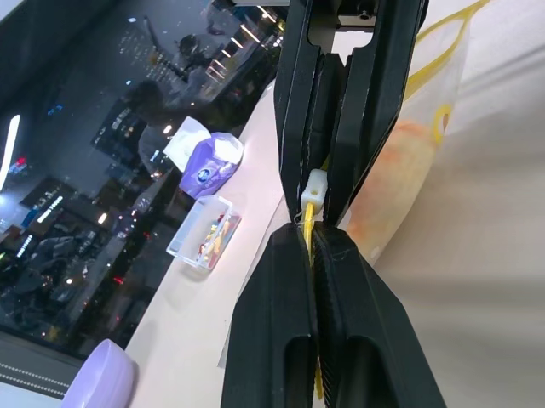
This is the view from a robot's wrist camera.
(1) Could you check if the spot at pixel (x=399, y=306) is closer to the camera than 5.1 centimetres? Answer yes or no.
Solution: No
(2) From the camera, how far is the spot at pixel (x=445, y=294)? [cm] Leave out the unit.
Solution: 17.9
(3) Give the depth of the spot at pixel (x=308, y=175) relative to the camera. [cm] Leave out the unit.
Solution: 9.5
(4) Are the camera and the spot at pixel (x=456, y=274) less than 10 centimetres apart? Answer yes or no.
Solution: No
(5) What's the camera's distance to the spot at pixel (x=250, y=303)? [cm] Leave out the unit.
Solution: 6.7
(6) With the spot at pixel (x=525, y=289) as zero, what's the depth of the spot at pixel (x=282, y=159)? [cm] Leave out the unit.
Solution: -5.4
